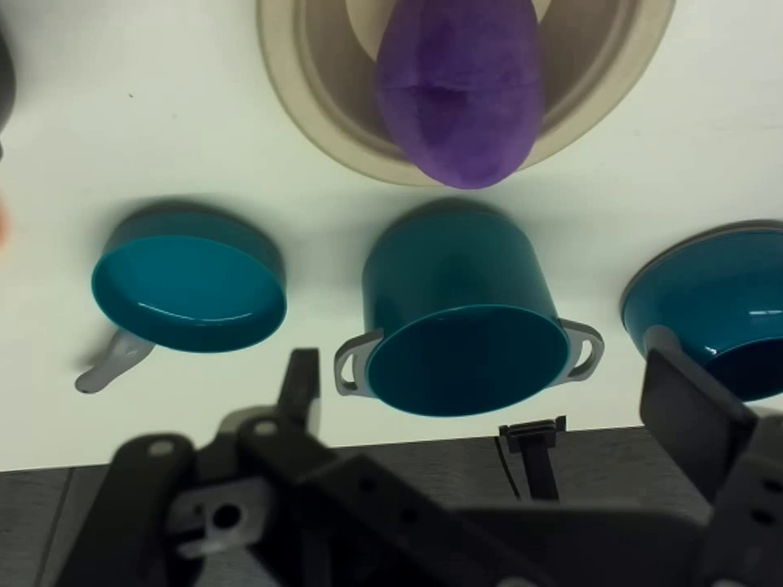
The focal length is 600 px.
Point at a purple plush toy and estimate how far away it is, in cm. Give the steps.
Pixel: (457, 62)
Edges: (378, 94), (543, 94)
Size in pixels = 543 - 378 = 165 px
Physical size ≈ 6.3 cm
Distance = focal length * physical size / size in pixels = 600 * 6.3 / 165 = 22.9 cm
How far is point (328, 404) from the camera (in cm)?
52.8
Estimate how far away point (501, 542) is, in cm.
8.0
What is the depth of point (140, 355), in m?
0.421
